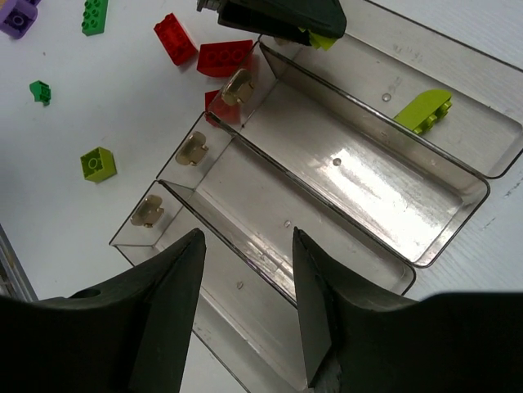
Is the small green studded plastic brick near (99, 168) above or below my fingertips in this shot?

above

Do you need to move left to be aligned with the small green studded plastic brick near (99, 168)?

yes

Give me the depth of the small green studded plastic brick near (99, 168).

39.2 cm

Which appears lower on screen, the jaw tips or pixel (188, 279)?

pixel (188, 279)

